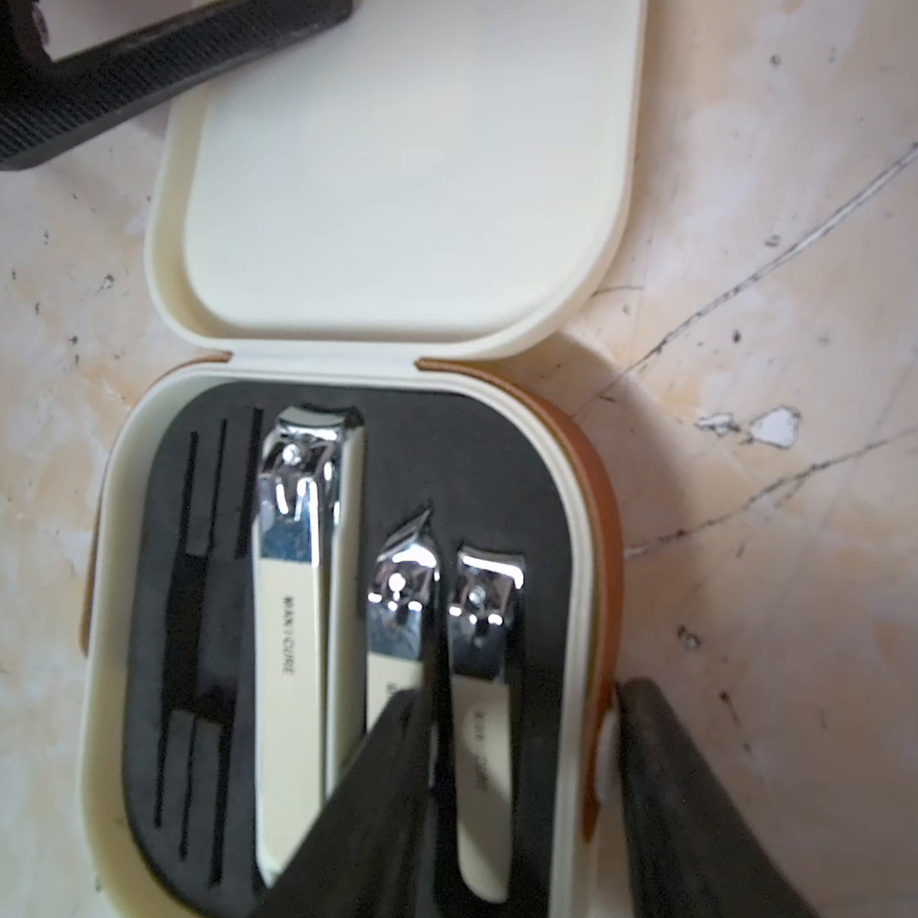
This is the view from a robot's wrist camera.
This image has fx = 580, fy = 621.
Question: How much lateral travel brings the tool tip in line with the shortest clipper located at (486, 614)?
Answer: 4 millimeters to the left.

